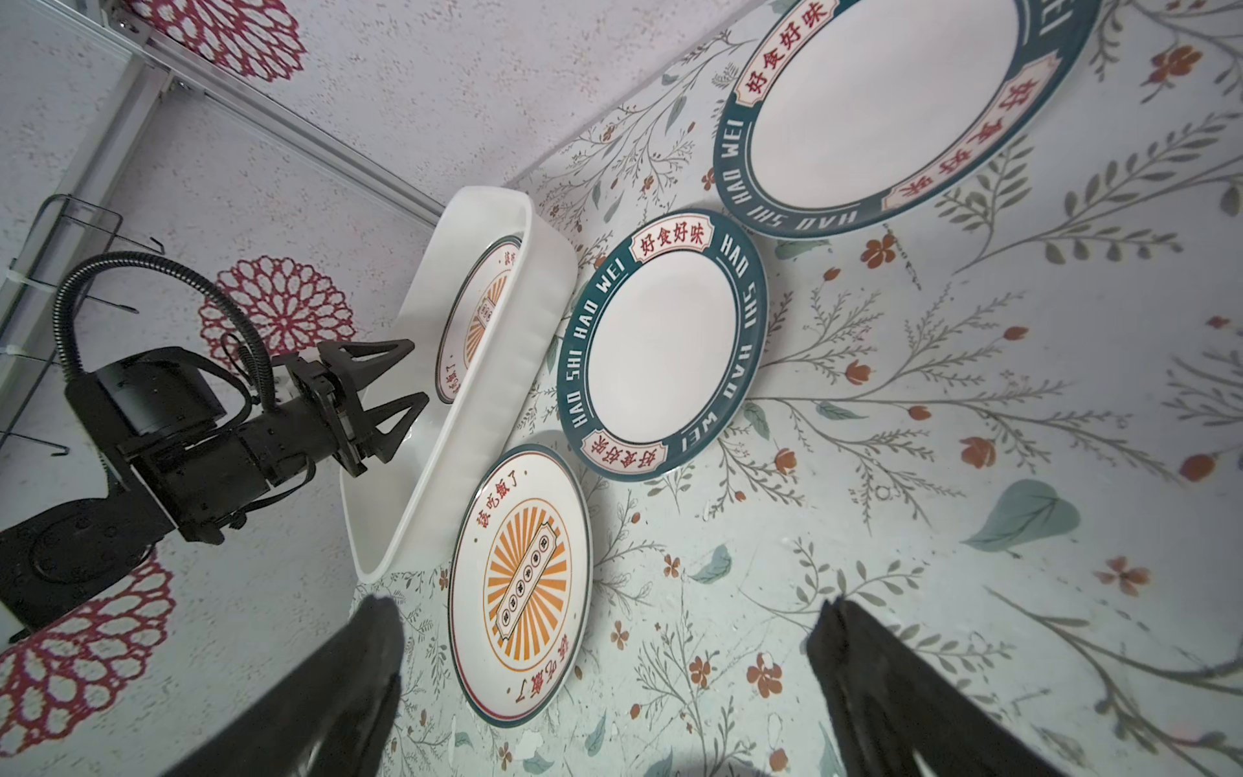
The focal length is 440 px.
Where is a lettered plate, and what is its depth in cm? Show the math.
Position in the image: (882, 92)
Opposite edges: (720, 119), (1029, 119)
Size in the image = 1029 - 720 = 309 px
Actual size ≈ 17.0 cm
Distance = focal length × actual size / size in the image = 440 × 17.0 / 309 = 24.2 cm
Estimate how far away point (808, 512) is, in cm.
20.8
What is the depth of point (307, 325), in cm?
61.0
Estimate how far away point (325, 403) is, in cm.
36.4
